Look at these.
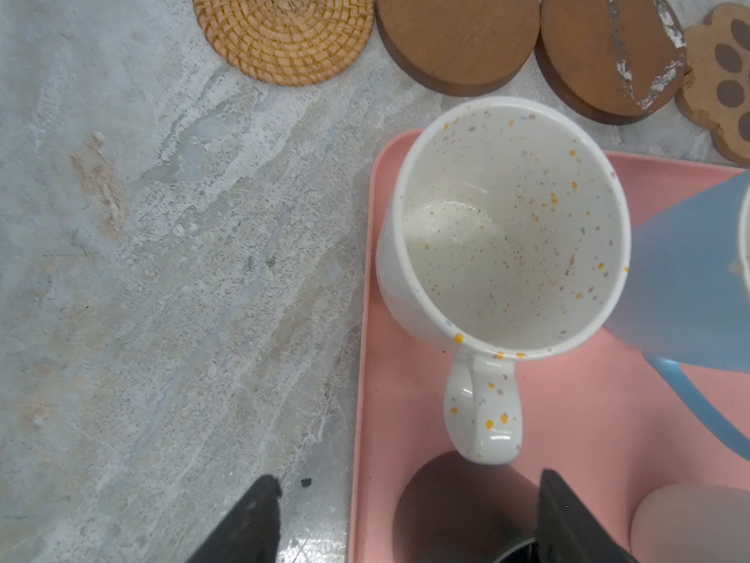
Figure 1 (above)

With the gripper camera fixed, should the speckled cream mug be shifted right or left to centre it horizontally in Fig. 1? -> left
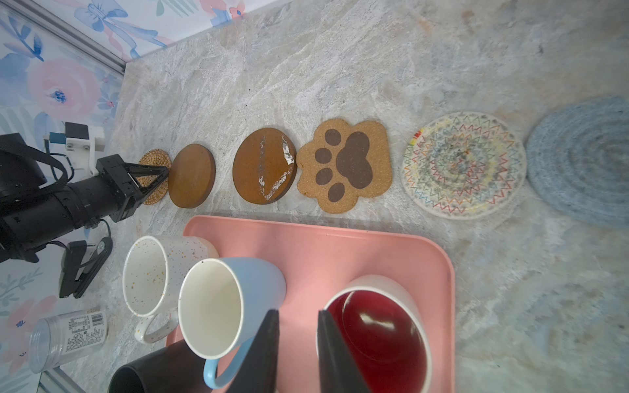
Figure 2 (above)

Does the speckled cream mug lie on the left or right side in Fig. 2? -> left
